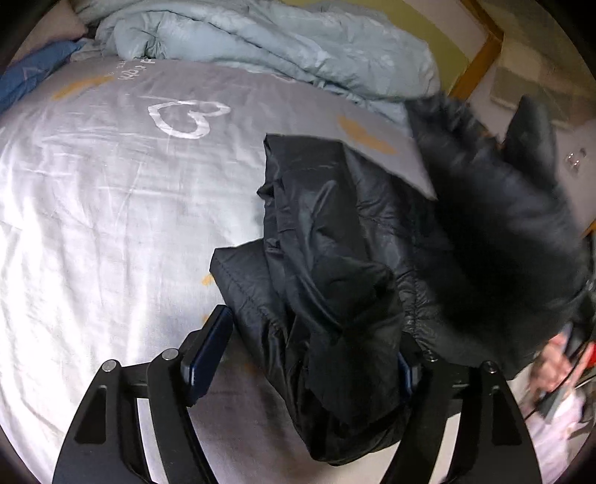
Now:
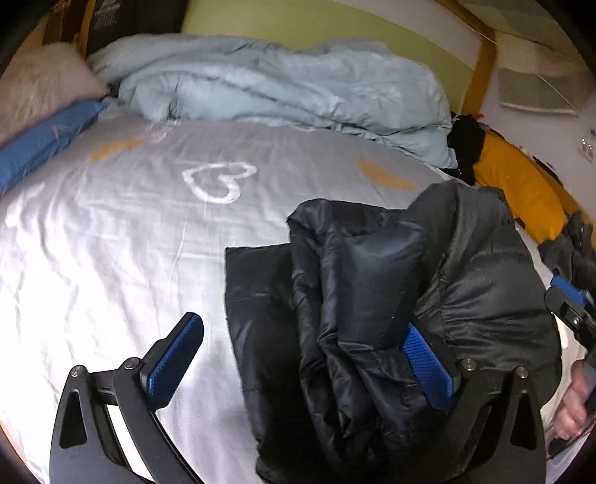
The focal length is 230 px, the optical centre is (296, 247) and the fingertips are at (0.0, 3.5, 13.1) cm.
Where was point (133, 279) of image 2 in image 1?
[75, 221]
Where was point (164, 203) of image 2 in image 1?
[123, 136]
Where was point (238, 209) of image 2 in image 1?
[206, 146]
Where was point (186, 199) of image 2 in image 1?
[149, 133]
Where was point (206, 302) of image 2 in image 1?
[158, 247]
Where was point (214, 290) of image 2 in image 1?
[169, 233]
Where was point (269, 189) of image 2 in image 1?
[242, 129]
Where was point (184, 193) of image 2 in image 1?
[147, 127]
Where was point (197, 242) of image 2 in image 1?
[154, 178]
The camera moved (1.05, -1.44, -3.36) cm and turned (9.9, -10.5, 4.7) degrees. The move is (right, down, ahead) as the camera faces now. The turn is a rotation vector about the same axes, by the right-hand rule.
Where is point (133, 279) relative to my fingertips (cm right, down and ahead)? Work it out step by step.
In image 1: (75, 221)
Lens distortion: too large to triangulate
Estimated depth ≈ 16.4 cm
Right of the camera ≈ -14.4 cm
Down from the camera ≈ 2.8 cm
From the fingertips = (right, down, depth) - fingertips = (-14.4, 2.8, 16.4) - (0.0, 3.5, 13.1) = (-14.4, -0.7, 3.3) cm
Between the fingers? no
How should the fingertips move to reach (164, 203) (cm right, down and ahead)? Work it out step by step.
In image 1: (123, 136)
Lens distortion: too large to triangulate
Estimated depth ≈ 24.8 cm
Right of the camera ≈ -16.5 cm
Down from the camera ≈ -5.5 cm
From the fingertips = (right, down, depth) - fingertips = (-16.5, -5.5, 24.8) - (0.0, 3.5, 13.1) = (-16.5, -9.0, 11.7) cm
Between the fingers? no
